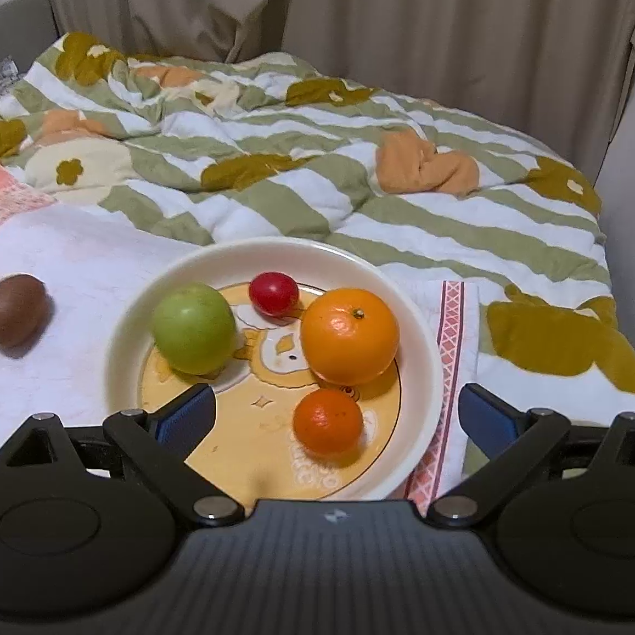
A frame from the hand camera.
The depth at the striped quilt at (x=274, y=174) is 68.5 cm.
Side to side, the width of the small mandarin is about 3.6 cm.
